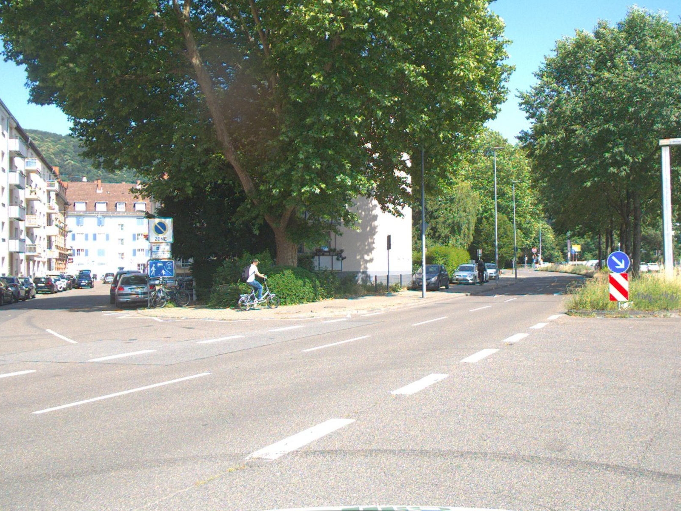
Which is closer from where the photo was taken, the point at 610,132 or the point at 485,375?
the point at 485,375

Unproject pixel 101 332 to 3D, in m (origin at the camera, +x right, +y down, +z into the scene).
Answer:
(-6.31, 1.95, 18.33)

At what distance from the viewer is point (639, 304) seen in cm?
1945

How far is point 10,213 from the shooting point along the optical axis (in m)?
59.7

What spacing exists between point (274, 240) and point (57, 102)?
11.1 m

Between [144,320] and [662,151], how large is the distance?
2160 cm

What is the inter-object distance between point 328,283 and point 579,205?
19.5m

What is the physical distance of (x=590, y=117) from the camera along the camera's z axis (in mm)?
33196

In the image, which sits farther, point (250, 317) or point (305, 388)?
point (250, 317)

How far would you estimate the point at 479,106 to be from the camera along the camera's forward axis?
1094 inches

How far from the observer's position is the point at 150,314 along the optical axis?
83.1 feet

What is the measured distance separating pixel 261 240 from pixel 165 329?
1501 centimetres

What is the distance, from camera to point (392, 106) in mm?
25987

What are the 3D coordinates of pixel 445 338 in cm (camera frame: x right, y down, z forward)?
(215, 162, 1396)

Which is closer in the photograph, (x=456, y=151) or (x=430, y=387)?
(x=430, y=387)

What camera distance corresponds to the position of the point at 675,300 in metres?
18.9

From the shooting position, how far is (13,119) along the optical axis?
59.9 metres

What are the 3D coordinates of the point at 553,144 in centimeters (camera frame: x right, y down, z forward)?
(1013, -499, 3233)

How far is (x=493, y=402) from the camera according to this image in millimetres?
7410

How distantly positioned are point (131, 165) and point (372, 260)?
1607 cm

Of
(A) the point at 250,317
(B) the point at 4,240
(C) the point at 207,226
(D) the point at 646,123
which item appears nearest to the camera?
(A) the point at 250,317

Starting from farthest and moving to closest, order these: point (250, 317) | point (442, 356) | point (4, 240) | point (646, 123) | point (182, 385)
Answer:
point (4, 240) → point (646, 123) → point (250, 317) → point (442, 356) → point (182, 385)

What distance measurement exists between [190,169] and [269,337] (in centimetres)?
1621
